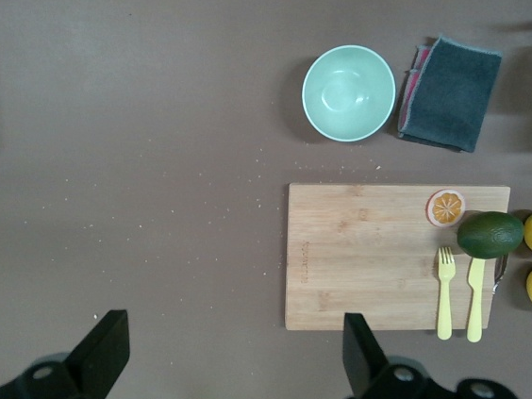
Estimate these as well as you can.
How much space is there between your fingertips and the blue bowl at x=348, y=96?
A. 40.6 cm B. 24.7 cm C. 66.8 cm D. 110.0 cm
A. 40.6 cm
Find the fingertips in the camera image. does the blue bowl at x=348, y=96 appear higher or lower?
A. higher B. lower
A. higher
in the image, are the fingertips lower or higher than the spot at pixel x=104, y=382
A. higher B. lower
A. higher
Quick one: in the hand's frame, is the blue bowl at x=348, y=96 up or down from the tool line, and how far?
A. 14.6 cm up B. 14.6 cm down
A. 14.6 cm up
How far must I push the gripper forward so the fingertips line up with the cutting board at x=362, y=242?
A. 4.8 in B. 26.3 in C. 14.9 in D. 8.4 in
C. 14.9 in
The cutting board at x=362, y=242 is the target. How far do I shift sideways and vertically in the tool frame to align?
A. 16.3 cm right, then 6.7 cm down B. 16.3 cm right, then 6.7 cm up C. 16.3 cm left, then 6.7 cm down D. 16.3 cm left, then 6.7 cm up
A. 16.3 cm right, then 6.7 cm down
